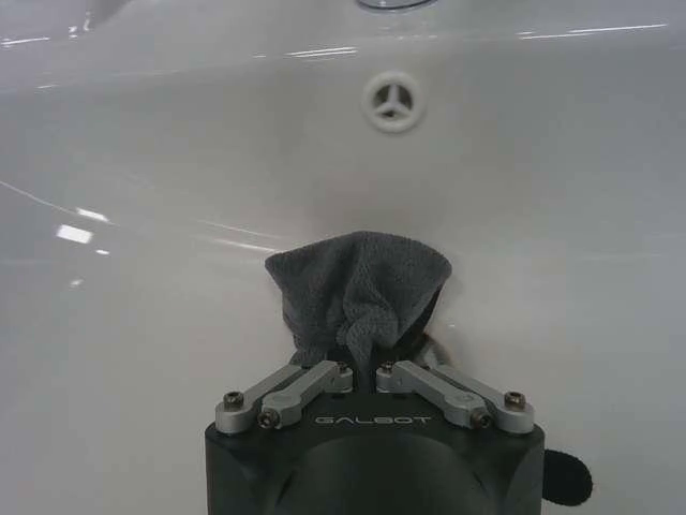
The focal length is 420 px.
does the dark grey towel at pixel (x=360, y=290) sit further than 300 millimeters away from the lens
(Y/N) N.
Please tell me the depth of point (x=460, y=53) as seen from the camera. About 175 millimeters.
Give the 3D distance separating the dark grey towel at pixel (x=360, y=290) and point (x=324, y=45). About 111 millimeters.
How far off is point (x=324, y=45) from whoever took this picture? About 187 millimeters.
